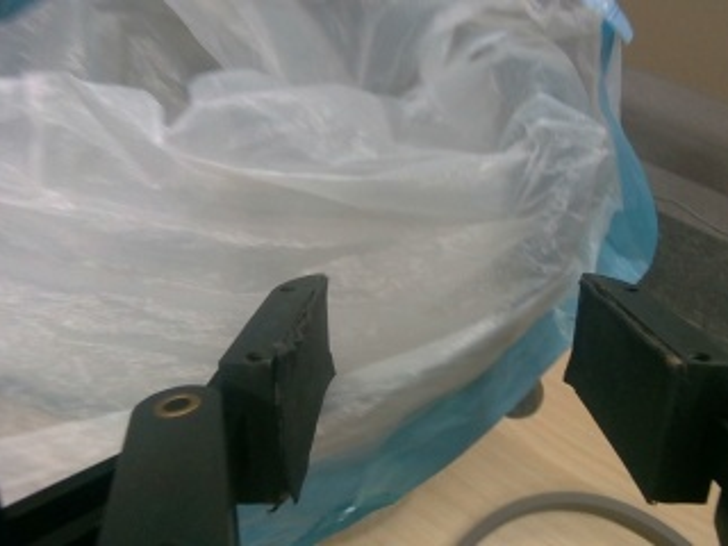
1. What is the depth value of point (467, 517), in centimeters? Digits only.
31.6
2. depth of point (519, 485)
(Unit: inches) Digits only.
12.9
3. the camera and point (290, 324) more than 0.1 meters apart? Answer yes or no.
No
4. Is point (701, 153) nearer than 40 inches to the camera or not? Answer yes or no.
No
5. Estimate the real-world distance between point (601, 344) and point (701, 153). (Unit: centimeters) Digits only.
192.6
